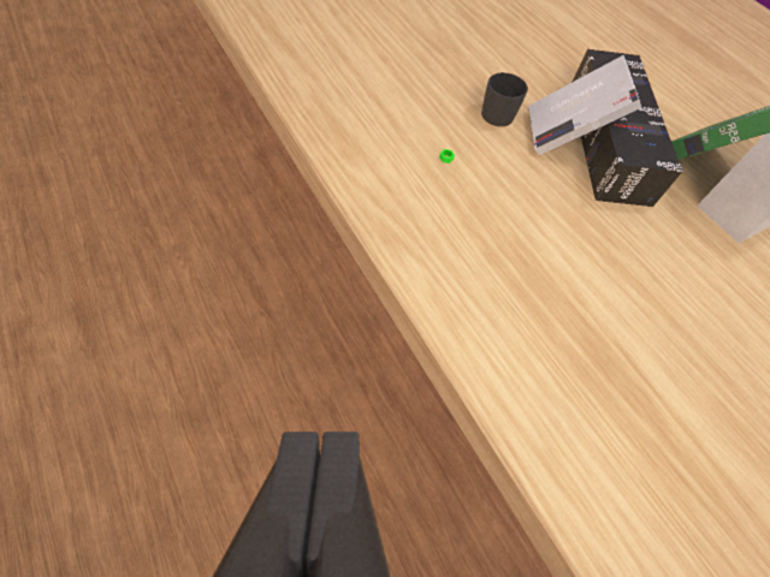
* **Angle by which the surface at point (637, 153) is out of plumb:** 90°
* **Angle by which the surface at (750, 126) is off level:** 90°
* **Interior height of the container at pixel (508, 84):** 21 mm
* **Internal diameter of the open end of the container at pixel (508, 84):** 29 mm
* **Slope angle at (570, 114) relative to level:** 44°
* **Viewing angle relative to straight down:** 32°
